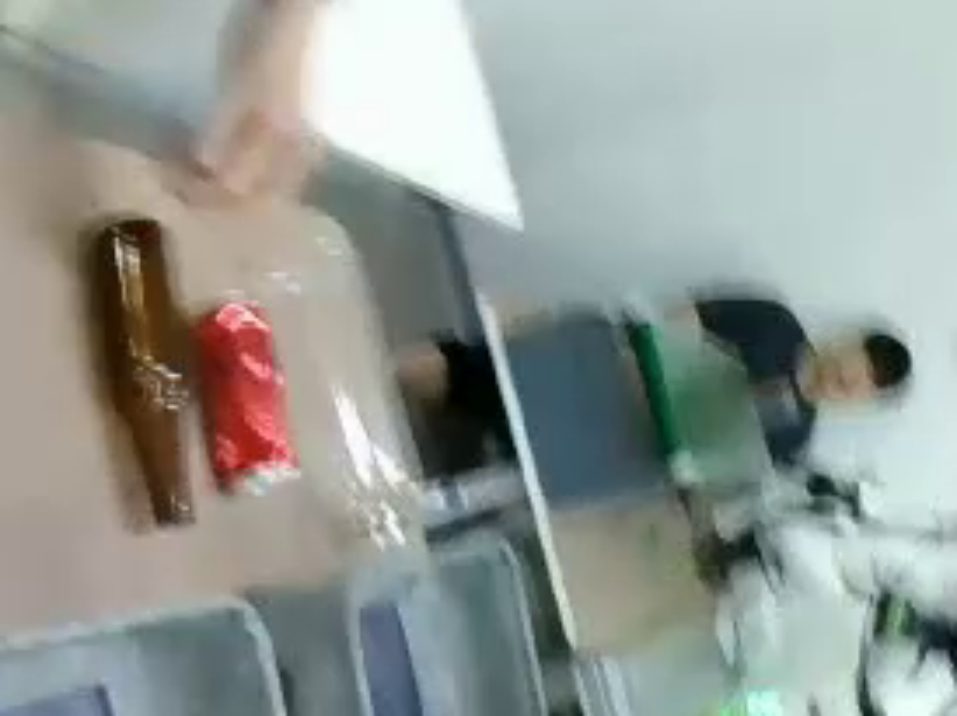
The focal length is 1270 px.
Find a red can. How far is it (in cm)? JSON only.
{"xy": [239, 375], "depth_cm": 82.9}
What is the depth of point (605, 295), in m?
3.828
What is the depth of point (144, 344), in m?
0.736
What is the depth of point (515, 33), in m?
2.837
